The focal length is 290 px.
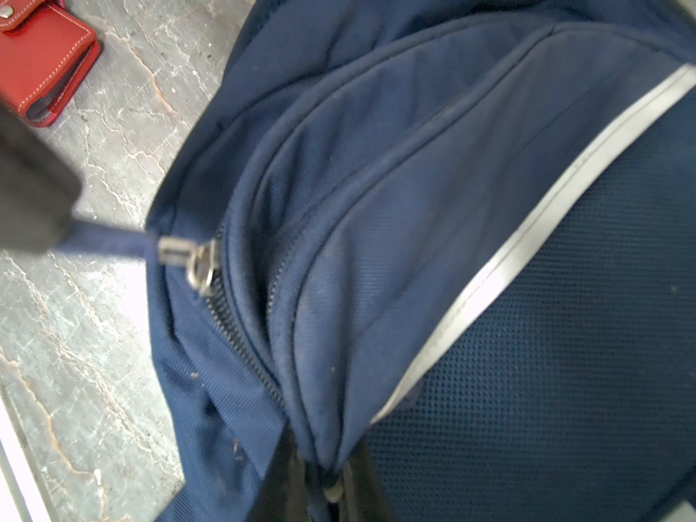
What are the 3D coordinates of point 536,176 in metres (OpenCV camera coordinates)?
(0.068, -0.029, 0.114)

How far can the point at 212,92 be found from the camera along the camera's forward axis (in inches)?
7.88

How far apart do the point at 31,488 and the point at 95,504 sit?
0.04m

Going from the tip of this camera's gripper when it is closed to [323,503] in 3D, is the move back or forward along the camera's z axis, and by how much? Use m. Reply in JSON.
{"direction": "back", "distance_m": 0.031}

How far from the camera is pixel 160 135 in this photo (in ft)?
0.64

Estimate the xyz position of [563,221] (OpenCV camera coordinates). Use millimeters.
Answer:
(80, -14, 117)

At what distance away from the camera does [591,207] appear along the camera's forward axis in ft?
0.39

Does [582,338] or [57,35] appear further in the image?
[57,35]

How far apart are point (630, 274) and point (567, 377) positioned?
4.5 cm

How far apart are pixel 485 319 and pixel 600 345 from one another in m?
0.04

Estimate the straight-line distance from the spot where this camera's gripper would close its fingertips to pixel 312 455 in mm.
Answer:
22

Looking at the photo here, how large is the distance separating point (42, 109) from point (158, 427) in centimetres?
22.2

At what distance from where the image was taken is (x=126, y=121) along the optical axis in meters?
0.20

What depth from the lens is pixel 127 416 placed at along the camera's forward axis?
17.8cm

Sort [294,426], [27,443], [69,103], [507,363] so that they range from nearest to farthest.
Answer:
[294,426]
[507,363]
[27,443]
[69,103]

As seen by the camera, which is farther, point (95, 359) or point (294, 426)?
point (95, 359)

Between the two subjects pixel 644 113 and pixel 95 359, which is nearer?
pixel 644 113

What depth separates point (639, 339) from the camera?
11.8cm

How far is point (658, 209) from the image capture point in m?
0.12

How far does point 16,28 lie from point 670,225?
392 mm

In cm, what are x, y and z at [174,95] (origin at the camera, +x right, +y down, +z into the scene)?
(-12.5, -11.1, 19.9)

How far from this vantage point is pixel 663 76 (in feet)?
0.42

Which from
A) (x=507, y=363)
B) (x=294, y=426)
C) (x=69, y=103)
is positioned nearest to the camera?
(x=294, y=426)

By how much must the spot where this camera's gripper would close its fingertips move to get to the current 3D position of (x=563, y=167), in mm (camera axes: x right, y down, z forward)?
(89, -83, 22)

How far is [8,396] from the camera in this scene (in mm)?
176

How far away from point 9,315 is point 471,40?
311 millimetres

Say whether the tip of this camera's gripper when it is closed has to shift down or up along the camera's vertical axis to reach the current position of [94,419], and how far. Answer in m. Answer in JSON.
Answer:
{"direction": "down", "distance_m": 0.047}
